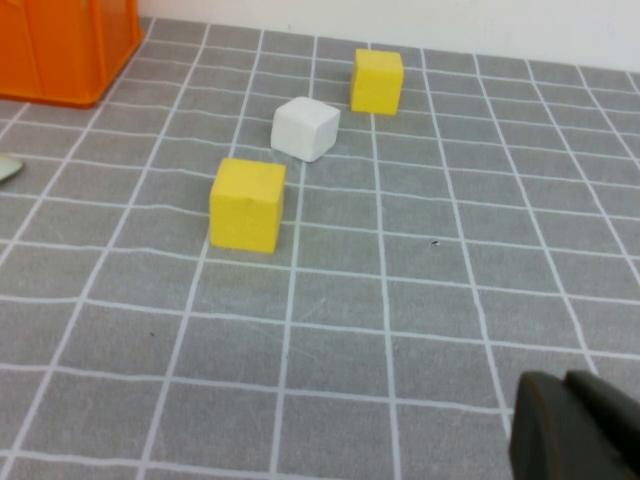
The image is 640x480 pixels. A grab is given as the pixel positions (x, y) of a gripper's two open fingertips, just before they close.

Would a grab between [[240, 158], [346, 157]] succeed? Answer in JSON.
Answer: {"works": false, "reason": "slips"}

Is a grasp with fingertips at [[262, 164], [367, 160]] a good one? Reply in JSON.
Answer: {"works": false, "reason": "slips"}

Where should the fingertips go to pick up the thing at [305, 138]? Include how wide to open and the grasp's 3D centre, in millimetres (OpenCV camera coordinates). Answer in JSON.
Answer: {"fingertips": [[270, 124], [339, 151]], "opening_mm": 55, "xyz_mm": [-10, -80, 419]}

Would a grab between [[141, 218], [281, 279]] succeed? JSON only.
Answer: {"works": false, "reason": "slips"}

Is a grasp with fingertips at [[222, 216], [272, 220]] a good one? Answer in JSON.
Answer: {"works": false, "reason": "too_narrow"}

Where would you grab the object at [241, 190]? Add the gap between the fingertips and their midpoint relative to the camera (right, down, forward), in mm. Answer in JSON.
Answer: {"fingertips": [[195, 212], [298, 224]], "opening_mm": 58, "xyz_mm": [-40, -20, 341]}

